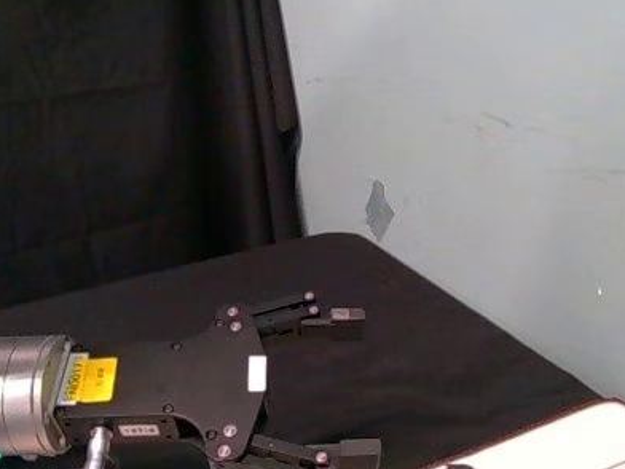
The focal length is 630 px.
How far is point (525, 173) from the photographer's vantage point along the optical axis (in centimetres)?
50.4

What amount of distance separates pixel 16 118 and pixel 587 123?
679 mm

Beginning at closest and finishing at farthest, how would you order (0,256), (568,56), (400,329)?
(568,56), (400,329), (0,256)

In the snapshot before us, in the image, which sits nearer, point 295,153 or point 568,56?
point 568,56

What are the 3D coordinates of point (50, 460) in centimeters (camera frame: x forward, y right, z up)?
(44.6, -19.1, -16.5)

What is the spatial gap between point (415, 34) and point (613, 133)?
0.794 feet

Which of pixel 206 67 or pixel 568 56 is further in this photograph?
pixel 206 67

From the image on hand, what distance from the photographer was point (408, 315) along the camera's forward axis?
1.961ft

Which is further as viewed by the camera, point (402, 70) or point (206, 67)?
point (206, 67)

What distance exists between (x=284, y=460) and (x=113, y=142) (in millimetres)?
697

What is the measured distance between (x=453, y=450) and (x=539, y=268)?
0.576 feet

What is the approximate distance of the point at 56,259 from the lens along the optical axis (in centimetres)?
88.0

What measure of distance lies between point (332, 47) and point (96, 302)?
1.319ft

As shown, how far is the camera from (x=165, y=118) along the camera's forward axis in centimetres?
89.9

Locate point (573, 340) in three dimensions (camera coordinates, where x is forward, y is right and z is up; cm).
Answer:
(48.8, 20.7, -8.4)

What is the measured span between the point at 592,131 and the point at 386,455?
263 mm

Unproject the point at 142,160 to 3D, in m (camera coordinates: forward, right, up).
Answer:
(0.900, -0.239, 0.103)

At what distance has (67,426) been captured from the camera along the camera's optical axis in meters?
0.284

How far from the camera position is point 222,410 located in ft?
0.913

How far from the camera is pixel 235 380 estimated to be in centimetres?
29.0

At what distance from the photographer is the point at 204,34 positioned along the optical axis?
2.869 feet

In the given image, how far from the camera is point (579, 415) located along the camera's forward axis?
0.431 m

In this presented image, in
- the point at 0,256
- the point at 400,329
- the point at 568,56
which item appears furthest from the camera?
the point at 0,256
